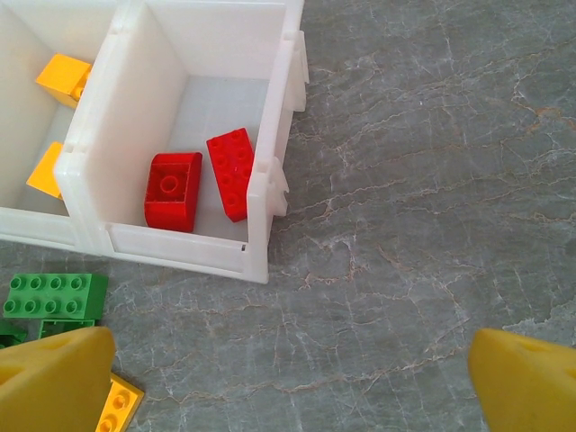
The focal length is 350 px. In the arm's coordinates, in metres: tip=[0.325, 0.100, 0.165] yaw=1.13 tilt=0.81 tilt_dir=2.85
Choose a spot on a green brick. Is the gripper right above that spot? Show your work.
Green brick: pixel (39, 296)
Where the gripper would land: (328, 340)
Gap right in the picture ≈ -0.202 m
Gap up in the picture ≈ 0.030 m
Picture right, in the arm's axes = (cos(yaw), sin(yaw)) = (cos(1.13), sin(1.13)) = (0.427, 0.904)
Picture up, in the arm's axes = (-sin(yaw), cos(yaw)) = (-0.904, 0.427)
Move = gap right × picture right + gap up × picture up = -0.202 × (0.427, 0.904) + 0.030 × (-0.904, 0.427) = (-0.113, -0.170) m
Target = tip + move = (0.325, 0.100) + (-0.113, -0.170) = (0.212, -0.070) m
Distance to move = √((-0.113)² + (-0.170)²) = 0.204 m
Lined up (within 0.02 m)? 0.204 ≥ 0.02, so no
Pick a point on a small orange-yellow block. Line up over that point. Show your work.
Small orange-yellow block: pixel (65, 76)
Where the gripper would land: (328, 340)
Gap right in the picture ≈ -0.206 m
Gap up in the picture ≈ 0.206 m
Picture right, in the arm's axes = (cos(yaw), sin(yaw)) = (cos(1.13), sin(1.13)) = (0.427, 0.904)
Picture up, in the arm's axes = (-sin(yaw), cos(yaw)) = (-0.904, 0.427)
Move = gap right × picture right + gap up × picture up = -0.206 × (0.427, 0.904) + 0.206 × (-0.904, 0.427) = (-0.274, -0.098) m
Target = tip + move = (0.325, 0.100) + (-0.274, -0.098) = (0.051, 0.002) m
Distance to move = √((-0.274)² + (-0.098)²) = 0.291 m
Already lined up (within 0.02 m)? 0.291 ≥ 0.02, so no
